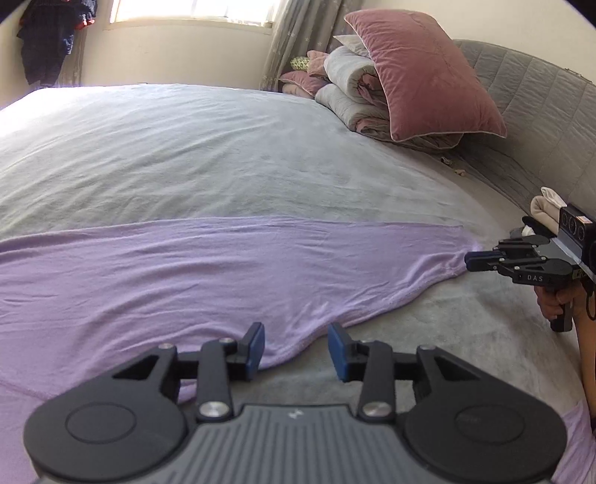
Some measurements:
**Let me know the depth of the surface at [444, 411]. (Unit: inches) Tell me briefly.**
Maybe 2.1 inches.

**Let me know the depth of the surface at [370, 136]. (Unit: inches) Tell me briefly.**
Maybe 33.0 inches.

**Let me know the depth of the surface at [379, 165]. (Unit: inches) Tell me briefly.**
Maybe 23.2 inches.

